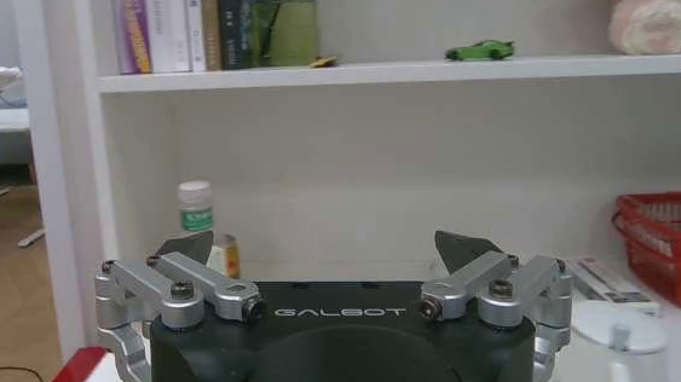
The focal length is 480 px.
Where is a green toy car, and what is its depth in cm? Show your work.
Position in the image: (479, 50)
Edges: (448, 50), (514, 50)
Size in the image = 514 - 448 = 66 px
Physical size ~ 7.8 cm
Distance = focal length * physical size / size in the image = 480 * 7.8 / 66 = 56.7 cm
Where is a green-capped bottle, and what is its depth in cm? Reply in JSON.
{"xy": [195, 208], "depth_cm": 59.8}
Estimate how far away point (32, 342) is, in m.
1.882
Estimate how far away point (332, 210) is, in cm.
81.5
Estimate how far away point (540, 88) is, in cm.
75.1
